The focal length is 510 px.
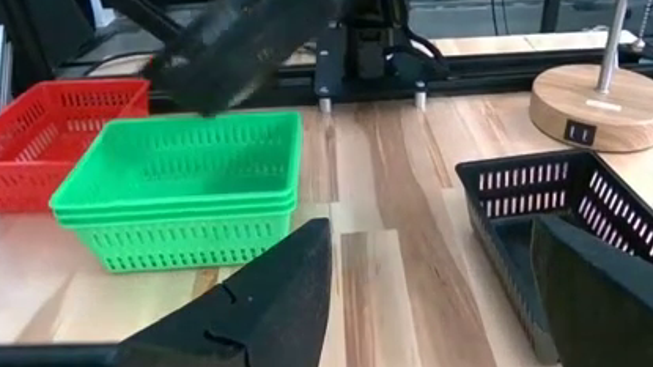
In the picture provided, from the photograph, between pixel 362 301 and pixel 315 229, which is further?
pixel 362 301

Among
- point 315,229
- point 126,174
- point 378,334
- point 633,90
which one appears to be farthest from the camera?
point 633,90

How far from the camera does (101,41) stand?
2.911 metres

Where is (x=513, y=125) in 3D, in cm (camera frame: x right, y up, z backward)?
(19.4, 6.0, -50.9)

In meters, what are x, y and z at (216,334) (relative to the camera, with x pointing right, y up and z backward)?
(-0.012, -0.017, -0.062)

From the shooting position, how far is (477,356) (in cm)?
30.0

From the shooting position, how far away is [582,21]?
2.796m

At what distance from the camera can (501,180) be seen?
377 mm

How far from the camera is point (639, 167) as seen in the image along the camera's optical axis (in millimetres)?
432

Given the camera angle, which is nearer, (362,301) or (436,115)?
(362,301)

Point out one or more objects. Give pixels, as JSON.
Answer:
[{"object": "black basket", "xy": [597, 226]}]

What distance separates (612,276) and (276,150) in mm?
374

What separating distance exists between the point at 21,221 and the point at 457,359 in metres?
0.359

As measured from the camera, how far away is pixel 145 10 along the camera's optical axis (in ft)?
1.713

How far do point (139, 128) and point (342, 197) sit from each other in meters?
0.172

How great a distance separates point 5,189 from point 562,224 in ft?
1.464

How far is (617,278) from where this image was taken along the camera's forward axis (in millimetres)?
71

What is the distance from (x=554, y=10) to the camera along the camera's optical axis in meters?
2.522
